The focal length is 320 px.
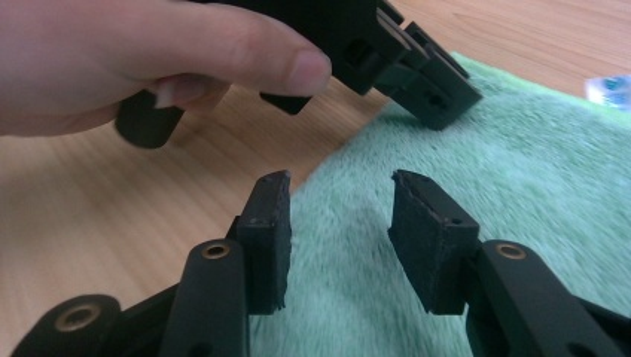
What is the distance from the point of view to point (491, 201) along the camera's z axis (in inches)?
4.41

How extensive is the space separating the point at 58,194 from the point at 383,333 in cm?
16.8

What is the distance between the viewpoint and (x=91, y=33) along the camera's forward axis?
0.08 meters

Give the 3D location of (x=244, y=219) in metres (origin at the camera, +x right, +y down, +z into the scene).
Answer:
(-0.016, 0.009, 0.073)

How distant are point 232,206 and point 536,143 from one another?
0.13 m

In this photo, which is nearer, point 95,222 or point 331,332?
point 331,332

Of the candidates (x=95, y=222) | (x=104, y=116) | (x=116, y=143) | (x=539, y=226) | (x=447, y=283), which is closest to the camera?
(x=447, y=283)

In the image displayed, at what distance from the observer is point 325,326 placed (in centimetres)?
9.1

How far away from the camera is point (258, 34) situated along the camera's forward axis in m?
0.09

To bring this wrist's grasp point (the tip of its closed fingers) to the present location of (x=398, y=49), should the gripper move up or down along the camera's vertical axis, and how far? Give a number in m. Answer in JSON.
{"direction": "up", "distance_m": 0.048}

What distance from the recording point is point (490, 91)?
15.8 cm

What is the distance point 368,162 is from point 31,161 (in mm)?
183

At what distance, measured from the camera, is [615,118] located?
0.13m

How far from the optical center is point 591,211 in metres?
0.10

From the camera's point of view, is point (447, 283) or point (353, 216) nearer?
point (447, 283)

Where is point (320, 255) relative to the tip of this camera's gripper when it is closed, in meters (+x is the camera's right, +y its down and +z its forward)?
(-0.007, 0.018, -0.008)

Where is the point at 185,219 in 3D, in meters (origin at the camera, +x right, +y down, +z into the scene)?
(-0.058, 0.019, 0.145)

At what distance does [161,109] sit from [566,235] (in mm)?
149

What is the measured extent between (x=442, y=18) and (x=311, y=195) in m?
0.16

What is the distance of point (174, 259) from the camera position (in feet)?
0.44

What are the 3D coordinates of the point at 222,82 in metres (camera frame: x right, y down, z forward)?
(-0.035, -0.036, 0.122)

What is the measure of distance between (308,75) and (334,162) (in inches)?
2.36

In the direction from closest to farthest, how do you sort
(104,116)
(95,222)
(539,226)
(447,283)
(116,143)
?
1. (447,283)
2. (539,226)
3. (104,116)
4. (95,222)
5. (116,143)

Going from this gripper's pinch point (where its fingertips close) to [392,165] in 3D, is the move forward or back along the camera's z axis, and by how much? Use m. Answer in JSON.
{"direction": "forward", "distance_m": 0.023}

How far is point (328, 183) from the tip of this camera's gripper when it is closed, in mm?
22

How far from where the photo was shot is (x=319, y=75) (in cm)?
9.7
